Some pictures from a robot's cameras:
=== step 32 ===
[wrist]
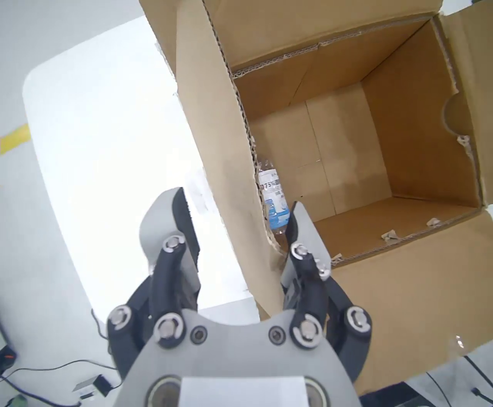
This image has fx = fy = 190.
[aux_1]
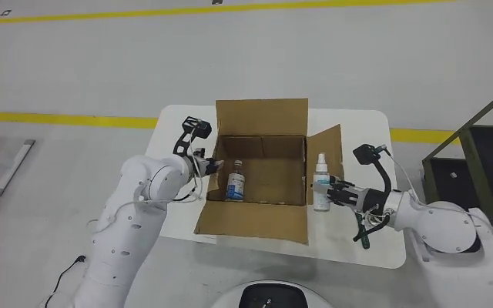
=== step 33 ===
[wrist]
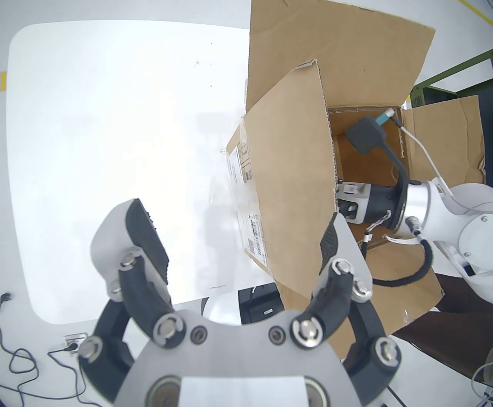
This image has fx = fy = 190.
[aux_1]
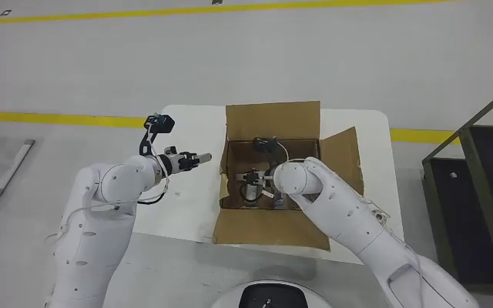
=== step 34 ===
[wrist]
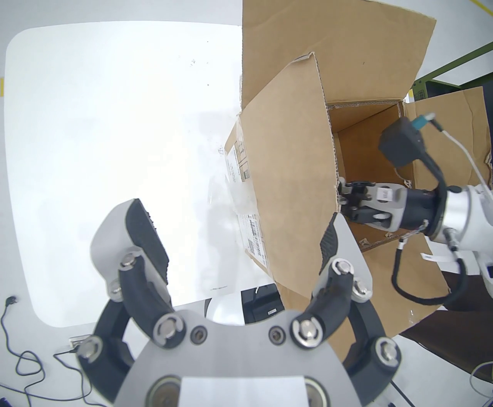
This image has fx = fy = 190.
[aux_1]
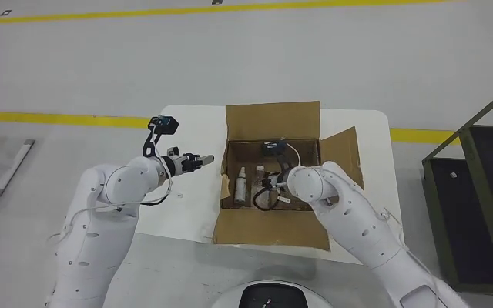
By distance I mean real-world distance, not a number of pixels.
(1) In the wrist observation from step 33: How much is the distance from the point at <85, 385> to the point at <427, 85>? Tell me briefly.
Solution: Roughly 220.5 centimeters.
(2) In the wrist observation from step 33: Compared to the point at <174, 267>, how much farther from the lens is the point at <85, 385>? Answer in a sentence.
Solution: The point at <85, 385> sits 45.1 centimeters further back.
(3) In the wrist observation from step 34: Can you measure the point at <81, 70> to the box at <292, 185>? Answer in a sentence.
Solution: The distance is about 46.7 centimeters.
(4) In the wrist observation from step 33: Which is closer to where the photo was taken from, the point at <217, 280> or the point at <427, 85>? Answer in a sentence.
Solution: The point at <217, 280> is nearer the lens.
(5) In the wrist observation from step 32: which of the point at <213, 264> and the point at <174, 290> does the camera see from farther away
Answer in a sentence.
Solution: I'd go with the point at <213, 264>.
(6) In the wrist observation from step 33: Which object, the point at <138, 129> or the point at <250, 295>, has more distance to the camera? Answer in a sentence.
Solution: The farther one is the point at <250, 295>.
